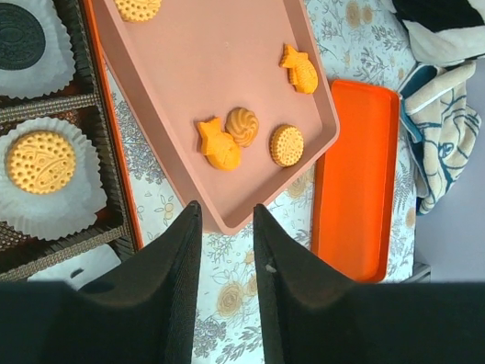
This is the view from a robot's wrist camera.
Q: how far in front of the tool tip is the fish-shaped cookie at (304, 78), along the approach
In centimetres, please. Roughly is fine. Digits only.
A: 29
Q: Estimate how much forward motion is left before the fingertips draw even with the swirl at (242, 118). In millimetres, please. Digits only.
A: 214
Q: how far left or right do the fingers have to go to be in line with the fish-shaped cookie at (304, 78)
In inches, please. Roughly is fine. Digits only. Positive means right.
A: +3
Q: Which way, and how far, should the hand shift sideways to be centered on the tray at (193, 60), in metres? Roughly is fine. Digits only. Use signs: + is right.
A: -0.04
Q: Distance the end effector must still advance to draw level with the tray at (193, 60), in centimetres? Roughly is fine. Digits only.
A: 23
